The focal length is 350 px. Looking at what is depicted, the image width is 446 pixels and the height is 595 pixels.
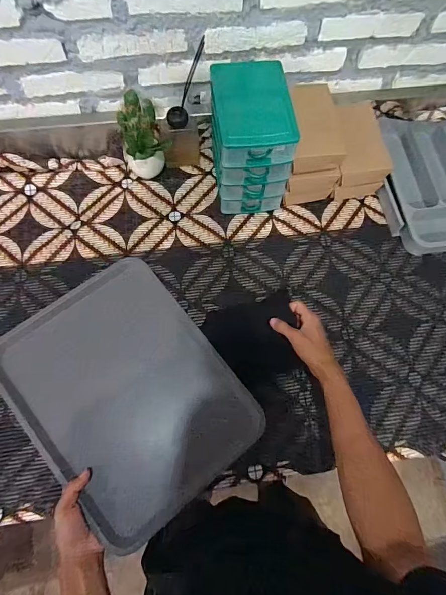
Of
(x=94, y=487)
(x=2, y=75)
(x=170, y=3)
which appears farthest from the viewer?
(x=2, y=75)

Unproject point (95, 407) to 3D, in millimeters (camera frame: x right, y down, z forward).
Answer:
(-193, 167, 532)

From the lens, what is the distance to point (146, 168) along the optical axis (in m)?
0.791

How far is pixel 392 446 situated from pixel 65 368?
0.565m

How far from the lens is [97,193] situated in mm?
793

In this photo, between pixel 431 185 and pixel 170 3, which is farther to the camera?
pixel 431 185

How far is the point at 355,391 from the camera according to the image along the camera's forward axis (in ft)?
2.114

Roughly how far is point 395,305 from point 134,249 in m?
0.555

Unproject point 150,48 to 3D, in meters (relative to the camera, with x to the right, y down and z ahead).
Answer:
(-0.133, -0.457, 0.646)

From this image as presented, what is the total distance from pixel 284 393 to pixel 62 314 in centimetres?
40.1

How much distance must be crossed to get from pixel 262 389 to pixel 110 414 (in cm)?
26.1

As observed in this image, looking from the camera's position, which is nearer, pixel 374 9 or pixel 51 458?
pixel 51 458

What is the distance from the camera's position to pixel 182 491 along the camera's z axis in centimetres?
51.0

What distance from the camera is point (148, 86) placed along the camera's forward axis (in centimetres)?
72.0

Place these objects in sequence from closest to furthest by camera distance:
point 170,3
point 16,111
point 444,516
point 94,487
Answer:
point 94,487, point 170,3, point 16,111, point 444,516

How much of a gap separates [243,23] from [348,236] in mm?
451

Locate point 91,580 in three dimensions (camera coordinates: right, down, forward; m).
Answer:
(-0.168, 0.362, 0.446)

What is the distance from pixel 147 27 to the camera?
2.023 feet

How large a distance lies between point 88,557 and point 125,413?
0.182 meters

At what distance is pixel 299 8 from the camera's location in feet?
2.025

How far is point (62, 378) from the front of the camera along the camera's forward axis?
52.9 centimetres

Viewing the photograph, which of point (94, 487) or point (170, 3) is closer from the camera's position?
point (94, 487)

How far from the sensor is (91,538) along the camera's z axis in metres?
0.469
